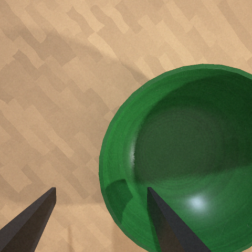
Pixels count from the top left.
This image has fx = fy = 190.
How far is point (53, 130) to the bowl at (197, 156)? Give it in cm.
The distance is about 14.3 centimeters.
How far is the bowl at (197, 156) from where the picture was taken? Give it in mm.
Approximately 187 millimeters.
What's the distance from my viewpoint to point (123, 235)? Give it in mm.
195 millimeters, roughly.
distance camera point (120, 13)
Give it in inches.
Roughly 6.7 inches from the viewpoint.
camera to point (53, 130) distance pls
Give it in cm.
Roughly 17.6 centimeters.
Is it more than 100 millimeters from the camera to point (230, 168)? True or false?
true
